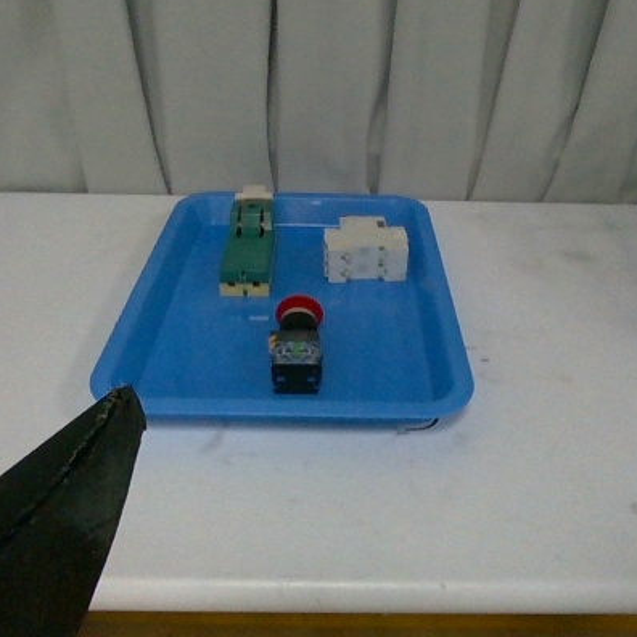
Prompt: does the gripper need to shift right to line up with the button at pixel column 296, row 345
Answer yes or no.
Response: no

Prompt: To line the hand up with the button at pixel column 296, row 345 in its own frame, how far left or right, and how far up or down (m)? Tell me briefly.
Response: Move 0.034 metres to the left and 0.215 metres down.

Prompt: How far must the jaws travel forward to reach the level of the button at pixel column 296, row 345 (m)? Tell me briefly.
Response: About 0.294 metres along the axis.

